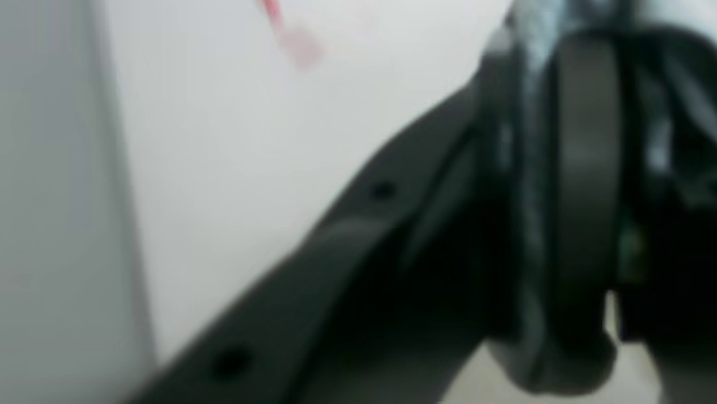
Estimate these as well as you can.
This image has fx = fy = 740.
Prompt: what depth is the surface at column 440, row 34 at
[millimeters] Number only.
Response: 323

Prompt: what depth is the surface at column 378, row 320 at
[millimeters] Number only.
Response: 80

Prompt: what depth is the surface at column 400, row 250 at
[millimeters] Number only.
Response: 83

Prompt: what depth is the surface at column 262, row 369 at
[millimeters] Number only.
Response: 68

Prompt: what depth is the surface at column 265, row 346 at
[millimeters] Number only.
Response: 70

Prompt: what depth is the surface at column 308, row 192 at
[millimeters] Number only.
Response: 388

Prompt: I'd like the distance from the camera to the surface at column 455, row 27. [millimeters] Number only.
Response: 317

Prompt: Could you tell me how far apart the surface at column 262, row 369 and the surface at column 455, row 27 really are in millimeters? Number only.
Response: 269

